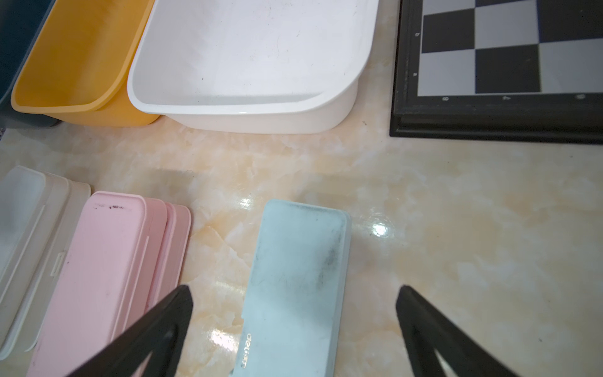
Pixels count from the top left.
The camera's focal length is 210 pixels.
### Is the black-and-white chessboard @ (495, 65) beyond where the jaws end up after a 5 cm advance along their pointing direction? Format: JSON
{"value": true}

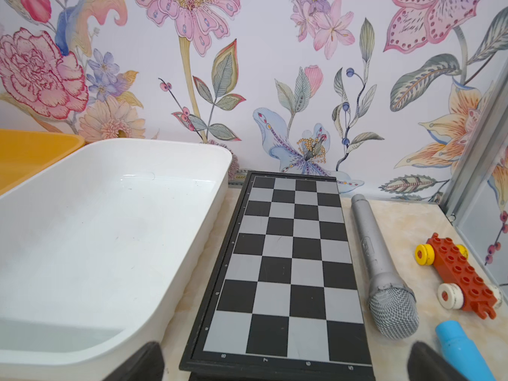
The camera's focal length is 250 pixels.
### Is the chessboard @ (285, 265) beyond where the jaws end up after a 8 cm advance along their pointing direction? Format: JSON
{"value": true}

